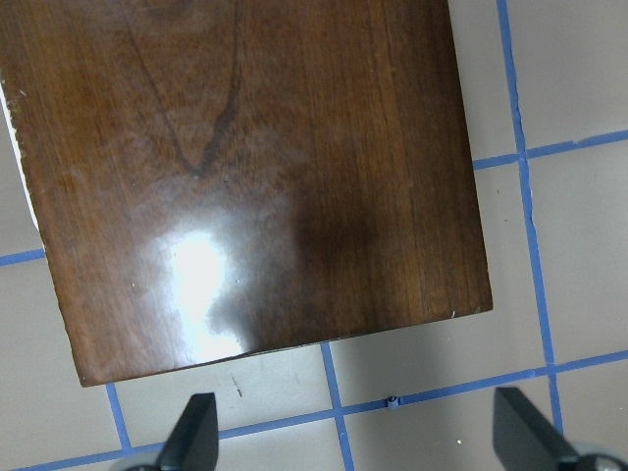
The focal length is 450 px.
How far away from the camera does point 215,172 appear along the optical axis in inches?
10.43

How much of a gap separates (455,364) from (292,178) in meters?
0.342

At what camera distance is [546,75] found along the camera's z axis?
475 millimetres

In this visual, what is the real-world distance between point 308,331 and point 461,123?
6.01 inches

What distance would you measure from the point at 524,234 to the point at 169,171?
38.7 centimetres

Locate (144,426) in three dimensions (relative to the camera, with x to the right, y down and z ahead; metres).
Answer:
(-0.191, 0.210, 0.505)

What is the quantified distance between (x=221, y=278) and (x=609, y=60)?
0.467m

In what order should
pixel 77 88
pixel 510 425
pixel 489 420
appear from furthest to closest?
pixel 489 420
pixel 77 88
pixel 510 425

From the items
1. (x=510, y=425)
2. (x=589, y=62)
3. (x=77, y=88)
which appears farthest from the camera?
(x=589, y=62)

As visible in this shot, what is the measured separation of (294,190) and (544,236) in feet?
1.133

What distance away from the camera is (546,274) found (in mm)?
498

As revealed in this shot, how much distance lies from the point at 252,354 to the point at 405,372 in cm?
27.6

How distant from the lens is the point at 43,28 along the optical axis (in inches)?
10.00

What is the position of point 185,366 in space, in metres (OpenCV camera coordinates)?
(-0.080, 0.079, 0.277)

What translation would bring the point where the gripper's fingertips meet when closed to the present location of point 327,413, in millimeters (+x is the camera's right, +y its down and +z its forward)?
(-1, 139, 347)

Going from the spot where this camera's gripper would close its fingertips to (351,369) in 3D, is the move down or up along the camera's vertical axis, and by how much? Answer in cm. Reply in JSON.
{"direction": "down", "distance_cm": 8.9}

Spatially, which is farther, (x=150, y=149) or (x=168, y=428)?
(x=168, y=428)

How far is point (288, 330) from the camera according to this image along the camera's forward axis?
0.276m

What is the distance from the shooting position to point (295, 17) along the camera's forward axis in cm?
25.6

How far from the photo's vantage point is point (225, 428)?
507 mm

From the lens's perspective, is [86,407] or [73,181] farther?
[86,407]

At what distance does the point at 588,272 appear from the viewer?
49.9cm

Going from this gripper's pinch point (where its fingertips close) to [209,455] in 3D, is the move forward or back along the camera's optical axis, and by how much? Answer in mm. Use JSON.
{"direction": "back", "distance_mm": 24}

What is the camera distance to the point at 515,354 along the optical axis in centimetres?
50.7

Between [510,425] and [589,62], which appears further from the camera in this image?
[589,62]

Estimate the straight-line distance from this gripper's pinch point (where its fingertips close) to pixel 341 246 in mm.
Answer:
123

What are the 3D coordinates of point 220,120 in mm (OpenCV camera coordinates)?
(-55, -67, 262)
